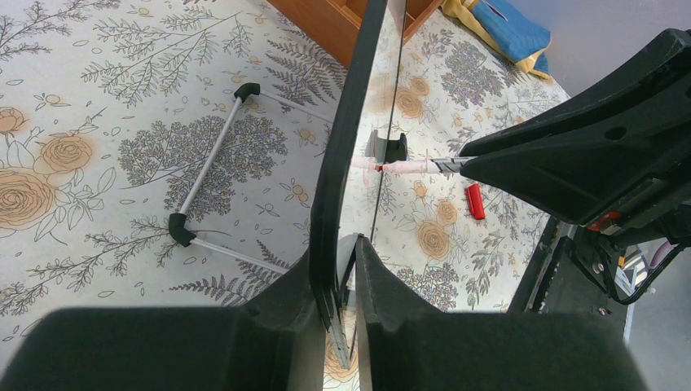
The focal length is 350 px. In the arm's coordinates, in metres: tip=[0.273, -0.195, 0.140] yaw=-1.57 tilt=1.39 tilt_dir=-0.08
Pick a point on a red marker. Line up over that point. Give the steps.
Red marker: pixel (473, 191)
Spot straight below the gripper: (268, 302)
Error right in the picture ≈ 0.216 m
Error up in the picture ≈ 0.143 m
Picture right, in the arm's axes = (cos(yaw), sin(yaw)) = (cos(-1.57), sin(-1.57)) = (0.001, -1.000)
Picture up, in the arm's axes = (-sin(yaw), cos(yaw)) = (1.000, 0.001)
Move = error right · picture right + error up · picture up = 0.216 · (0.001, -1.000) + 0.143 · (1.000, 0.001) = (0.143, -0.216) m
Goal = tip + move = (0.273, -0.195) + (0.143, -0.216) = (0.416, -0.411) m
Length of the move = √(0.143² + (-0.216)²) = 0.259 m
Already lined up (within 0.02 m)? 0.259 ≥ 0.02, so no
